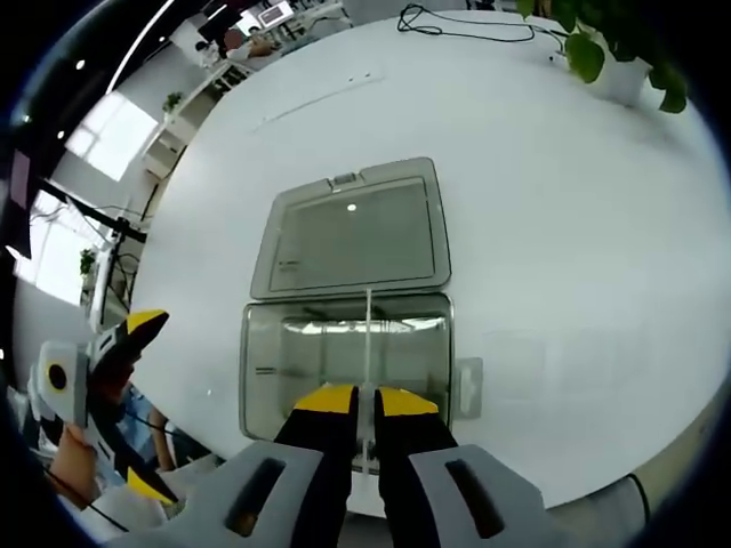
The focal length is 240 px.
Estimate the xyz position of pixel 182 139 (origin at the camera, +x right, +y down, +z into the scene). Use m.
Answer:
(-2.856, -2.165, 2.450)

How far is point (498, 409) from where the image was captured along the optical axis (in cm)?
13.7

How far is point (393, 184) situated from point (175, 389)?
1.398ft

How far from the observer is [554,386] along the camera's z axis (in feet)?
0.41

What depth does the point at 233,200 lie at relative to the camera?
0.32 metres

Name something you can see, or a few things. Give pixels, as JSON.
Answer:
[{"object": "clear divider", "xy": [368, 331]}]

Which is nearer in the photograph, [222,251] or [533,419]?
[533,419]

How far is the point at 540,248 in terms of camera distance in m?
0.16

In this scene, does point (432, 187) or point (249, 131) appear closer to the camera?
point (432, 187)

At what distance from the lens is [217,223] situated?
0.32 meters

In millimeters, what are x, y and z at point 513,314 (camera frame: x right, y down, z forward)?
(108, 26, 153)

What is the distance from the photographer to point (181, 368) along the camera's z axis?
0.27 m

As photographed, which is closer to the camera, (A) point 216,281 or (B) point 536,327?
(B) point 536,327

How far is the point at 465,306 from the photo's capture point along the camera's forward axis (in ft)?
0.55

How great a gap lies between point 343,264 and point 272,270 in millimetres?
70

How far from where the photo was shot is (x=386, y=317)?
0.19m

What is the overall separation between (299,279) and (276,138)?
11.53 inches

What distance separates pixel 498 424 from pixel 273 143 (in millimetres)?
464
